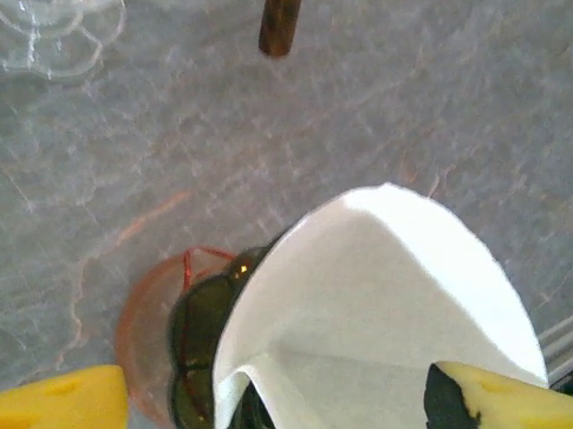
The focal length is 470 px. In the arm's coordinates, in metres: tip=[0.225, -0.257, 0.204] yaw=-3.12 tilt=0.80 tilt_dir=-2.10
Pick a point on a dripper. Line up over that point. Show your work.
Dripper: pixel (197, 333)
Spot straight below the gripper: (227, 373)
Gap right in the picture ~ 0.017 m (as if seen from straight overhead; perspective puts the point's pixel left of the landing spot)
Gap up in the picture ~ 0.007 m
Picture right, in the arm's axes = (cos(yaw), sin(yaw)) = (cos(-3.12), sin(-3.12)) = (-1.000, -0.022)
Picture up, in the arm's axes = (-sin(yaw), cos(yaw)) = (0.022, -1.000)
Move = gap right * picture right + gap up * picture up = 0.017 * (-1.000, -0.022) + 0.007 * (0.022, -1.000) = (-0.017, -0.007) m
New position = tip + move = (0.225, -0.257) + (-0.017, -0.007) = (0.208, -0.264) m
Length of the move = sqrt((-0.017)**2 + (-0.007)**2) = 0.018 m
Already lined up (within 0.02 m)? 0.018 < 0.02, so yes
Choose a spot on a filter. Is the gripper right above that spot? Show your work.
Filter: pixel (368, 284)
Spot straight below the gripper: (227, 373)
Gap right in the picture ~ 0.063 m
Gap up in the picture ~ 0.025 m
Picture right, in the arm's axes = (cos(yaw), sin(yaw)) = (cos(-3.12), sin(-3.12)) = (-1.000, -0.022)
Picture up, in the arm's axes = (-sin(yaw), cos(yaw)) = (0.022, -1.000)
Move = gap right * picture right + gap up * picture up = 0.063 * (-1.000, -0.022) + 0.025 * (0.022, -1.000) = (-0.062, -0.026) m
New position = tip + move = (0.225, -0.257) + (-0.062, -0.026) = (0.163, -0.283) m
Length of the move = sqrt((-0.062)**2 + (-0.026)**2) = 0.067 m
Lined up (within 0.02 m)? 0.067 >= 0.02, so no
